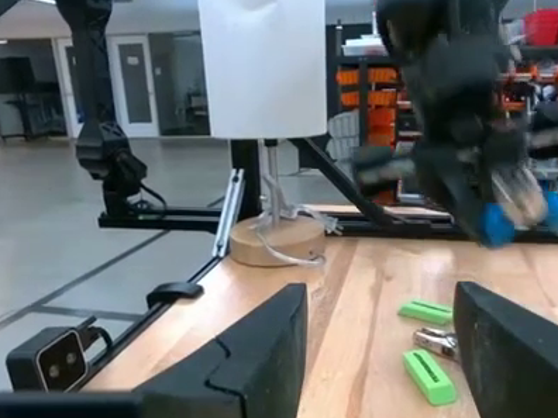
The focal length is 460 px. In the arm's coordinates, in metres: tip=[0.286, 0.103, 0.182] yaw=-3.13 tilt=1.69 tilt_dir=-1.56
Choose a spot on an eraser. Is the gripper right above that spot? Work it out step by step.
Eraser: pixel (436, 386)
Where the gripper would land: below the image
Error right in the image: about 0.057 m
Error up in the image: about 0.211 m
Image right, in the arm's axes = (cos(yaw), sin(yaw)) = (cos(-3.13), sin(-3.13)) = (-1.000, -0.012)
Image up, in the arm's axes = (-sin(yaw), cos(yaw)) = (0.012, -1.000)
Move = error right * image right + error up * image up = 0.057 * (-1.000, -0.012) + 0.211 * (0.012, -1.000) = (-0.054, -0.212) m
New position = tip + move = (0.286, 0.103) + (-0.054, -0.212) = (0.232, -0.109) m
Distance to move = sqrt((-0.054)^2 + (-0.212)^2) = 0.219 m
Lined up (within 0.02 m)? 0.219 >= 0.02, so no
